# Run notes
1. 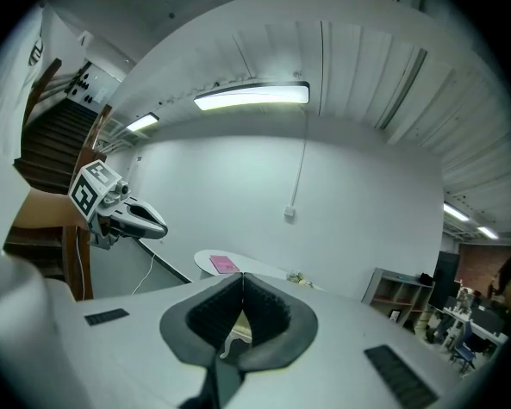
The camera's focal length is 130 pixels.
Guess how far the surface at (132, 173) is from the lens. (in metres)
2.27 m

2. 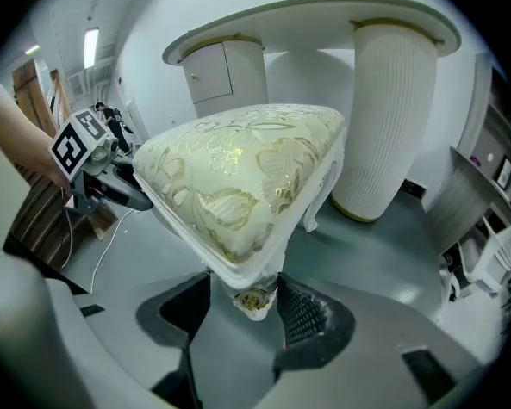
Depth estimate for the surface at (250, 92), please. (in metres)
0.47 m

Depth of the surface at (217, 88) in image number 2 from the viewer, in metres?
0.42 m

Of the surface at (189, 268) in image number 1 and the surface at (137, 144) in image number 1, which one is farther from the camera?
the surface at (137, 144) in image number 1

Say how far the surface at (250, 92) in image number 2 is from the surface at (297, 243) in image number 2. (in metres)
0.64 m

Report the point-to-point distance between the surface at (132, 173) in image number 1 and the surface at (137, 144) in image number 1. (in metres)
0.84 m

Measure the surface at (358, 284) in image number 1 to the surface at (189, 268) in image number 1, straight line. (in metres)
1.93 m

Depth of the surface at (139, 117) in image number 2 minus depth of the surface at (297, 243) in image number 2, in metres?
1.30 m

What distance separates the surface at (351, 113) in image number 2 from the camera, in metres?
0.38 m

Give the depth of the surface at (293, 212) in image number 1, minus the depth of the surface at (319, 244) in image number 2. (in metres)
0.81 m

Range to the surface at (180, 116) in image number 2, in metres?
1.26 m

